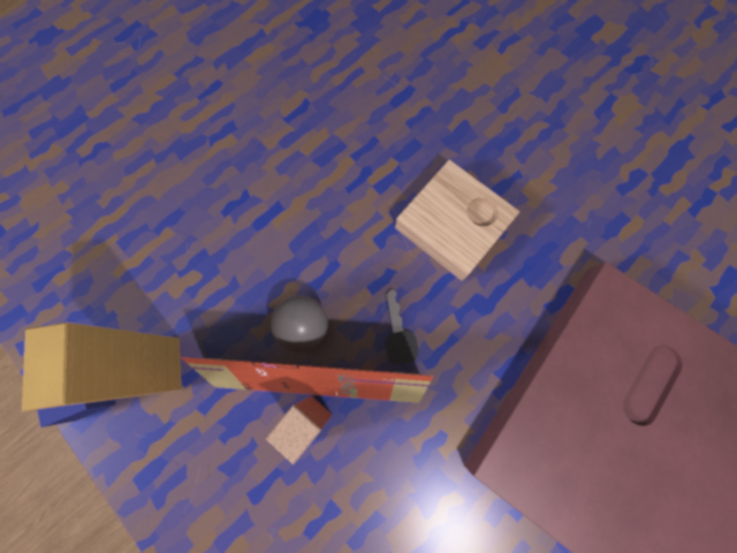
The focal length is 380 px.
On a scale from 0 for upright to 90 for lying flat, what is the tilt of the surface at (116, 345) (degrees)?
0
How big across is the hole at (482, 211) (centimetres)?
2.4
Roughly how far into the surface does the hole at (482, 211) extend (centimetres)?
0.7
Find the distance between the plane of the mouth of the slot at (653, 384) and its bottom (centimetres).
0.4
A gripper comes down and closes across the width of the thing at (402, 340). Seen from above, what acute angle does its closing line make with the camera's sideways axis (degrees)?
8
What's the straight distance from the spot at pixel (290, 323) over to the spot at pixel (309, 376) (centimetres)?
3.7
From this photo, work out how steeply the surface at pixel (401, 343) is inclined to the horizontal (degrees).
0
